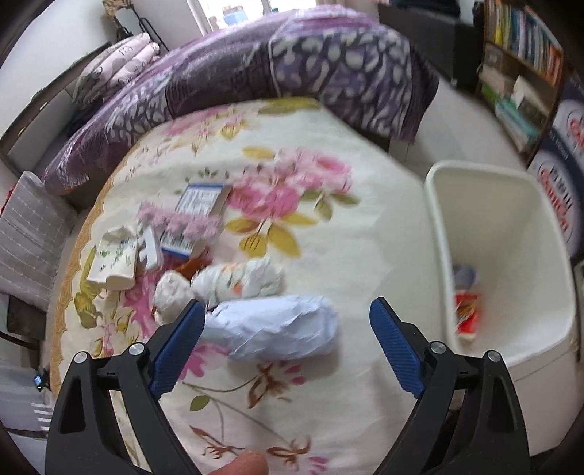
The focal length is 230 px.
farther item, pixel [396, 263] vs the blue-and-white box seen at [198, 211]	the blue-and-white box seen at [198, 211]
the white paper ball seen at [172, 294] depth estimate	16 centimetres
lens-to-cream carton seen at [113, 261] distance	23 centimetres
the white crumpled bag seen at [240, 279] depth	17 centimetres
